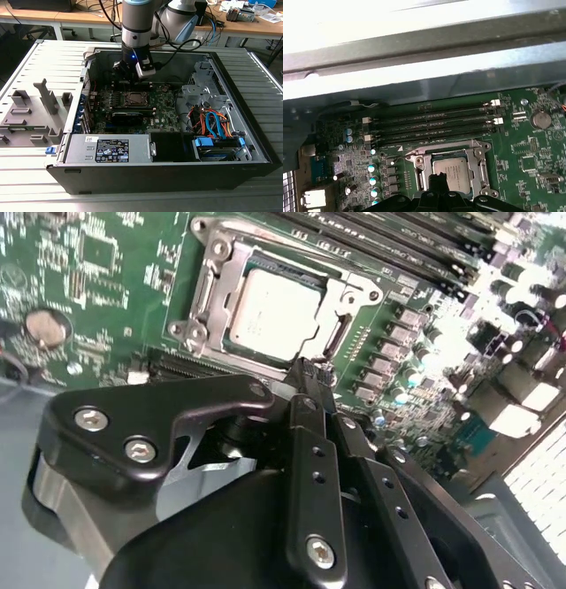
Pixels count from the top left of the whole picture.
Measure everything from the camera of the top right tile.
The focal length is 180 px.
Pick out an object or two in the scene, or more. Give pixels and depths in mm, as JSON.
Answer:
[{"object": "grey case wall", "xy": [416, 57], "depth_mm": 65}, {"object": "coin battery", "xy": [540, 118], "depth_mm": 201}, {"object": "cpu", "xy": [452, 169], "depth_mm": 200}]

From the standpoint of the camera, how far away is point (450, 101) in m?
0.212

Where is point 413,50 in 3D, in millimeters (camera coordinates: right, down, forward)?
(-4, -21, 65)

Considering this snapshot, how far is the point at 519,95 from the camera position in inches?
8.25

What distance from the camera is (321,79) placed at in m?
0.067

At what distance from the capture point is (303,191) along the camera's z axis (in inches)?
7.34

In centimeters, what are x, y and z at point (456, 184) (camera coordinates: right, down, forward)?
(3.8, 8.7, 19.9)

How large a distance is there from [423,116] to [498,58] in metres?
0.155

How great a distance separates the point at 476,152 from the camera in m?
0.201

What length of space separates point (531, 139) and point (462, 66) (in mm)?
188

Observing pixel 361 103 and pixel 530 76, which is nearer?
pixel 530 76

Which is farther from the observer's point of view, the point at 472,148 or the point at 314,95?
the point at 472,148

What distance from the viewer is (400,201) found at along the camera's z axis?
4.19 inches

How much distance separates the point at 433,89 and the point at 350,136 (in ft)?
0.388

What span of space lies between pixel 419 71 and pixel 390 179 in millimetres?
173

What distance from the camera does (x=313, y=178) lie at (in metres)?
0.202

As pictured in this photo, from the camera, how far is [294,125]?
15.5 centimetres

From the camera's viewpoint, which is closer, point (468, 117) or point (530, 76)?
point (530, 76)
